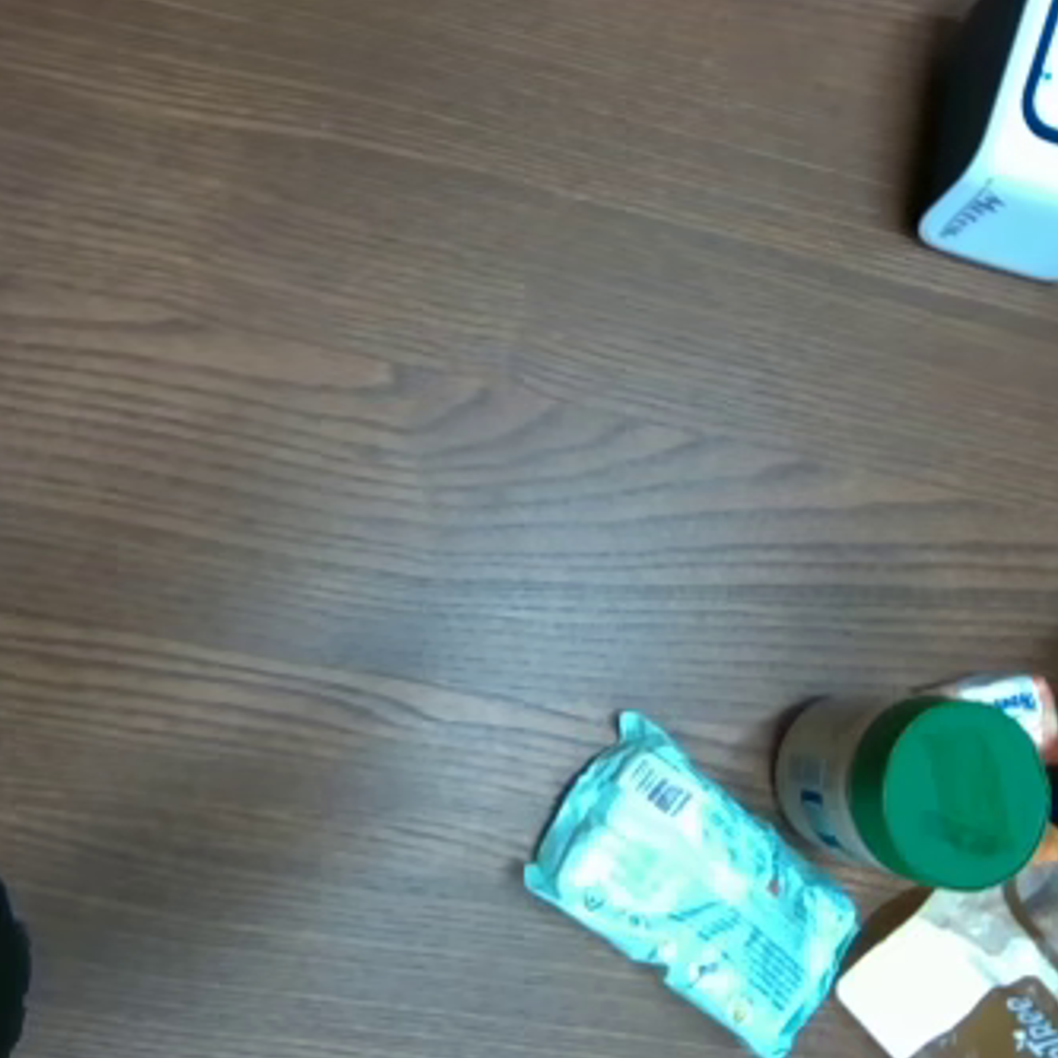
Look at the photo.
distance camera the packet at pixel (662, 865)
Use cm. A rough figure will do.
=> 39
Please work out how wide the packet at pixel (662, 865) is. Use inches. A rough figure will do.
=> 3
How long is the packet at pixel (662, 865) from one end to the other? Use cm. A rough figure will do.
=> 12
